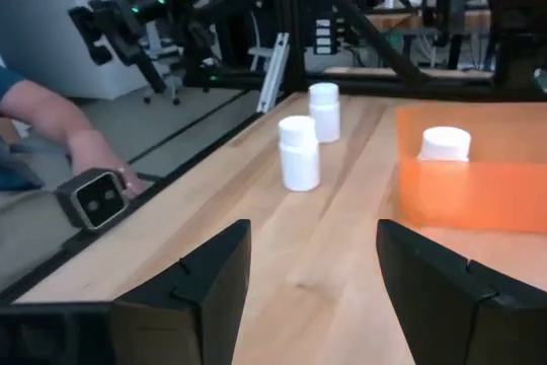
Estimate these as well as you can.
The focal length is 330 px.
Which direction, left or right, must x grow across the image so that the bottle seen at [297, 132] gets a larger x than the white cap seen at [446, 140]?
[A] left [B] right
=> [A]
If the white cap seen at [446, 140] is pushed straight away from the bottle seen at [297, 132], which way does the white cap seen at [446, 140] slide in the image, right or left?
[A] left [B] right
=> [B]
